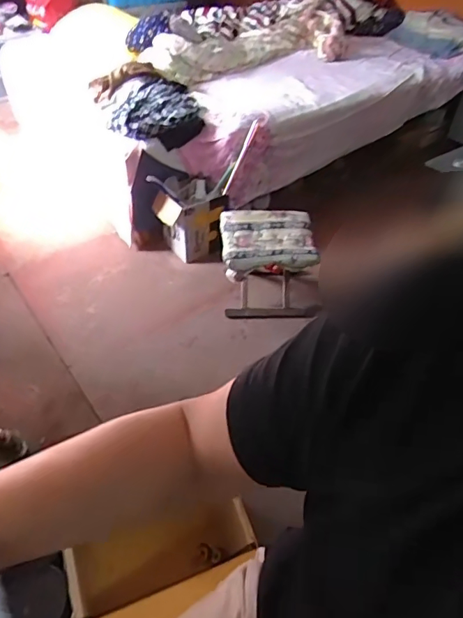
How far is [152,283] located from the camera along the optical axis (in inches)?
75.36

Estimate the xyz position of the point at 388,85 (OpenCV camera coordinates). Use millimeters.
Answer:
(736, -1051, 2174)

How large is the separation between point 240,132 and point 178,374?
38.79 inches

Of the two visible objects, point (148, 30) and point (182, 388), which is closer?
point (182, 388)

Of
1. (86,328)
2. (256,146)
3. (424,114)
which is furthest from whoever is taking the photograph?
(424,114)

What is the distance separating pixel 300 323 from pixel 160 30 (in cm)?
140.2

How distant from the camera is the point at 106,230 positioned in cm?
208.4

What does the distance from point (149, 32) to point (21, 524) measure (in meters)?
2.194

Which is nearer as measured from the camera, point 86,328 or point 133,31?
point 86,328

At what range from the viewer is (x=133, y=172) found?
68.95 inches

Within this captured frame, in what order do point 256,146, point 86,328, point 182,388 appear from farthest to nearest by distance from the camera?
point 256,146 > point 86,328 > point 182,388

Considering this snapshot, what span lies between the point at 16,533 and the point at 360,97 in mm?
2362

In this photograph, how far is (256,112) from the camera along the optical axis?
6.281ft

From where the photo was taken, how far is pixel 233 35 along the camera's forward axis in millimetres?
2442

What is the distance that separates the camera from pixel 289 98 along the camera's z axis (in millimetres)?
2054

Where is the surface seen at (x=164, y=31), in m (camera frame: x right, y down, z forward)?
(-0.289, -1.201, 2.004)

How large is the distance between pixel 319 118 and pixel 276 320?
38.29 inches

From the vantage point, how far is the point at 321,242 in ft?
8.463

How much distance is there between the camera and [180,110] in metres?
1.829

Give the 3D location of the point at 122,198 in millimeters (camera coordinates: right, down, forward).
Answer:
(-448, -454, 1898)

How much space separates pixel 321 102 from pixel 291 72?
0.396 m

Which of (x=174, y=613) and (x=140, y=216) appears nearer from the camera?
(x=174, y=613)

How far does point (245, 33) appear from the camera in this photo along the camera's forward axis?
2.473 m
